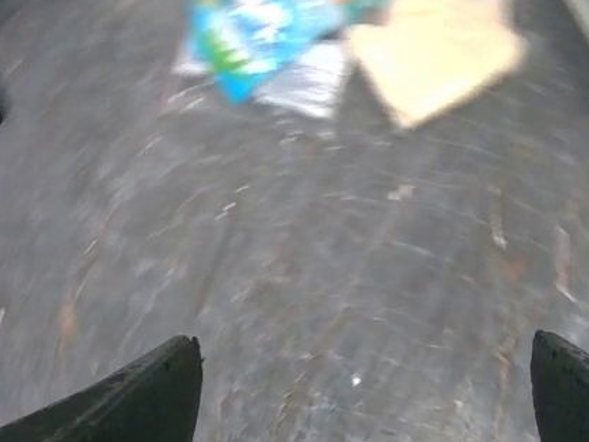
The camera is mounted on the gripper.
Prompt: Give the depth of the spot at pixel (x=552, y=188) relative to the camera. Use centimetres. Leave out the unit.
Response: 31.3

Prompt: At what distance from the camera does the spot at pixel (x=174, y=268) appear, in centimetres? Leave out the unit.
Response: 39.5

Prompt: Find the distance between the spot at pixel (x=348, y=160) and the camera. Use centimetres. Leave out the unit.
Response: 36.2

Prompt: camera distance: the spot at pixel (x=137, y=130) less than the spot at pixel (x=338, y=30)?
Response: No

